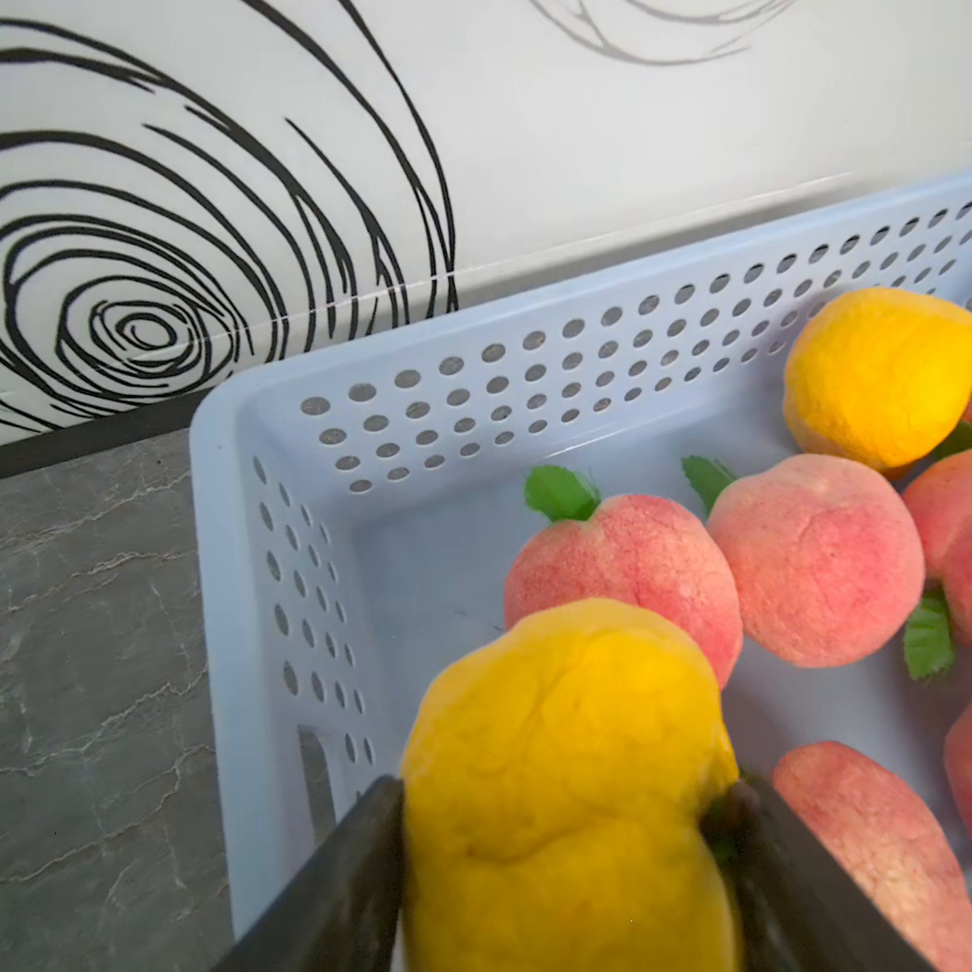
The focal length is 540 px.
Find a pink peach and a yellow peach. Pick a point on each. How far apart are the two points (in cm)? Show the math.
Pink peach: pixel (624, 573), depth ~ 15.0 cm
Yellow peach: pixel (552, 697), depth ~ 8.2 cm
Gap across the image ~ 2.0 cm
Depth gap = 15.0 - 8.2 = 6.8 cm
Distance = sqrt(gap across the image**2 + depth gap**2) = sqrt(2.0**2 + 6.8**2) = 7.1 cm
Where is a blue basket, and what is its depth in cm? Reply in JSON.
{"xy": [467, 380], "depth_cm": 18.9}
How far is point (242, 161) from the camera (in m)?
0.219
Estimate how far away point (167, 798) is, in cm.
18.4
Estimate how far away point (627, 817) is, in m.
0.075
